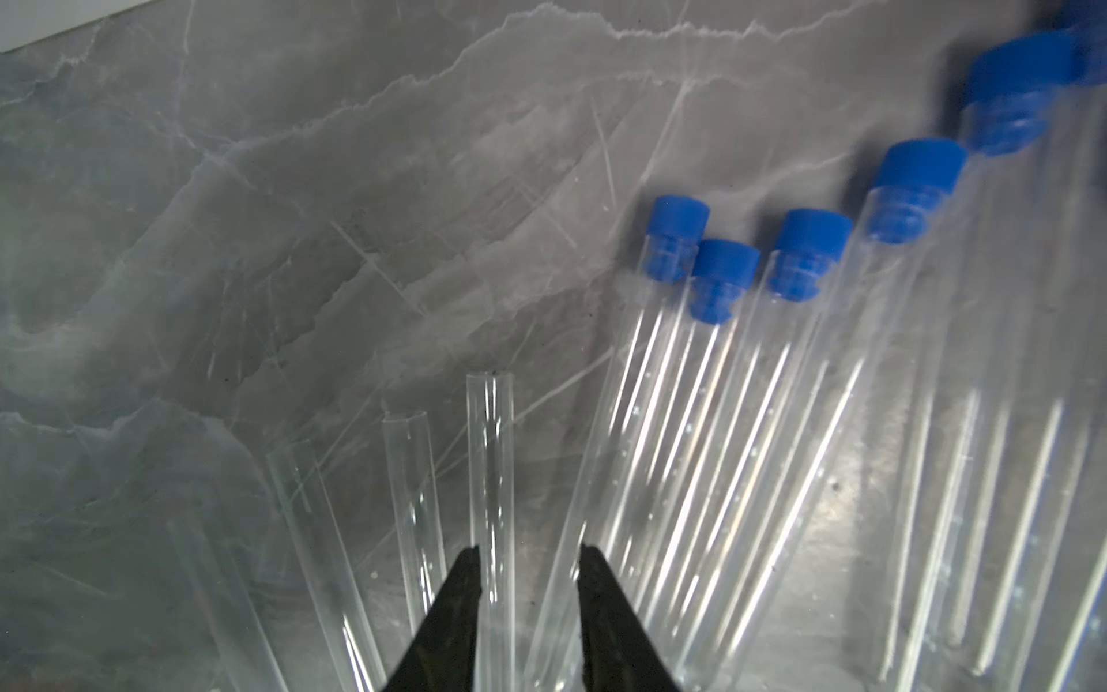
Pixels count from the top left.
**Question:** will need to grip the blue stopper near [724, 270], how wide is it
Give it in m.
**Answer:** The true width of the blue stopper near [724, 270] is 0.015 meters.

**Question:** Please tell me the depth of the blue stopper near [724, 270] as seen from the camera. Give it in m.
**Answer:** Seen from the camera, the blue stopper near [724, 270] lies at a depth of 0.105 meters.

